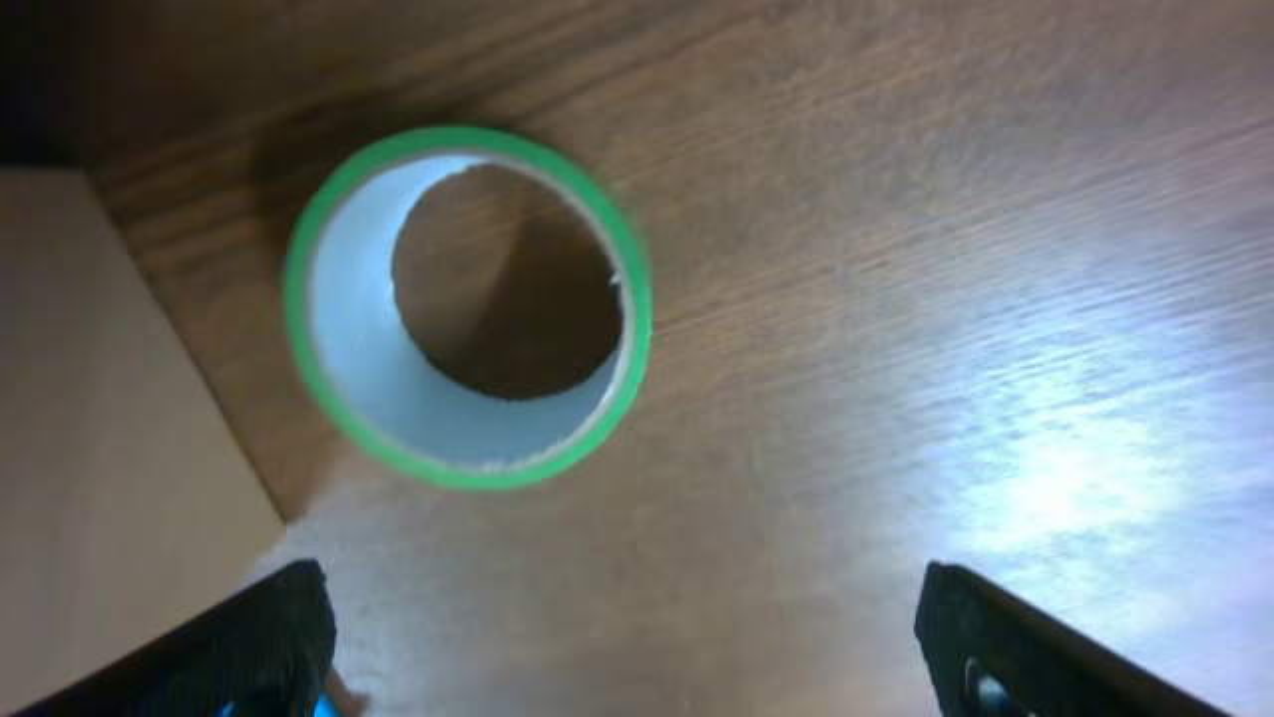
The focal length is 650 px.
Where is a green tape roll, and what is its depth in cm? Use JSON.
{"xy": [462, 439], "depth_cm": 18.4}
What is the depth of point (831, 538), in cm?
22.3
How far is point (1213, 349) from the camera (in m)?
0.200
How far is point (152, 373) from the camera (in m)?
0.199
